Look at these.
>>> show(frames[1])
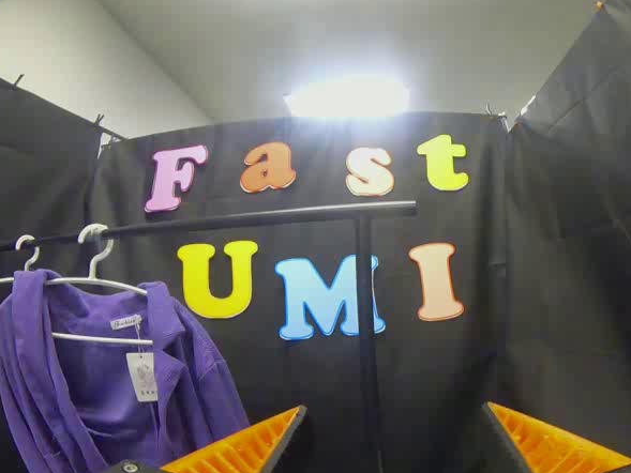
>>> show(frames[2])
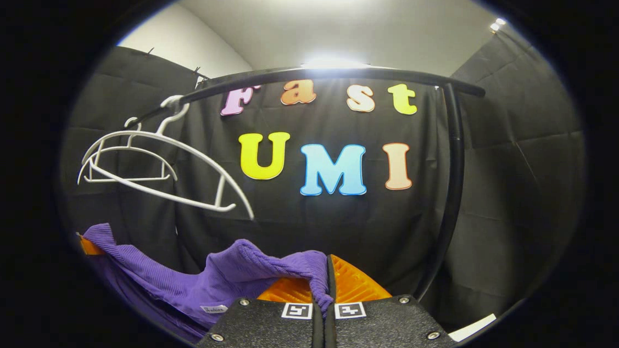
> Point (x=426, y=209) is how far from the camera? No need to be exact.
Approximately 0.88 m
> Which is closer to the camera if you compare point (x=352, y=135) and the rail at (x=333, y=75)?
The rail at (x=333, y=75)
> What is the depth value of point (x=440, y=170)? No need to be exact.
Approximately 0.82 m
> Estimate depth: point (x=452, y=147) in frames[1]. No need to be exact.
Approximately 1.32 m
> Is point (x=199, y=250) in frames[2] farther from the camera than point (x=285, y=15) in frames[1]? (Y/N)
N
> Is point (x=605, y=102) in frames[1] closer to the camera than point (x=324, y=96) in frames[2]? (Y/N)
Y
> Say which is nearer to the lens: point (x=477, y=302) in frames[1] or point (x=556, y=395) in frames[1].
Point (x=556, y=395) in frames[1]
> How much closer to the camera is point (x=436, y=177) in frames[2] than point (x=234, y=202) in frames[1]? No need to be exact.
0.50 m
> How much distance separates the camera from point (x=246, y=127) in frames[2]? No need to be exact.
Approximately 1.07 m
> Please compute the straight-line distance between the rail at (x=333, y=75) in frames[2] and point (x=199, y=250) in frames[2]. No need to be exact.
Approximately 1.42 m
